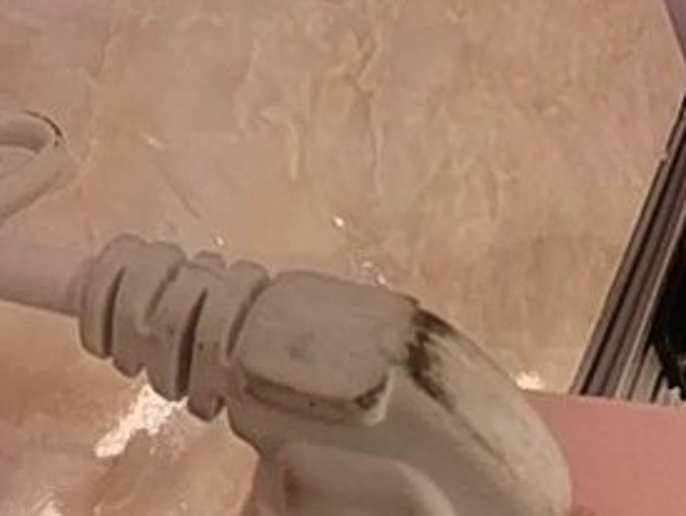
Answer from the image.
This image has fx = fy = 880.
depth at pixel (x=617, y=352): 513 mm
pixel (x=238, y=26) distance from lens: 293 mm
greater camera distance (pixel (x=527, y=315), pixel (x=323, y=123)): pixel (x=527, y=315)
